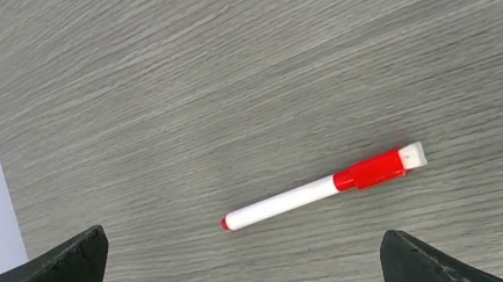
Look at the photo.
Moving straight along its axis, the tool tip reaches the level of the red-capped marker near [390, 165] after 5 centimeters.
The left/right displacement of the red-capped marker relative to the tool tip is 6 centimeters to the right.
